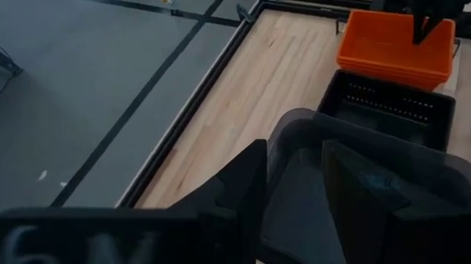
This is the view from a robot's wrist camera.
Query: Tell me the distance from the camera to the black basket at (389, 107). Measure in cm. Just the number.
Result: 42.2
Query: How far should the end effector advance along its axis to be level with the orange basket at (379, 53), in cm? Just the number.
Result: 39.3
Query: left/right distance from the fingertips to the orange basket at (379, 53)
Measure in cm. Just the number. Positive means right.
Result: 16.9
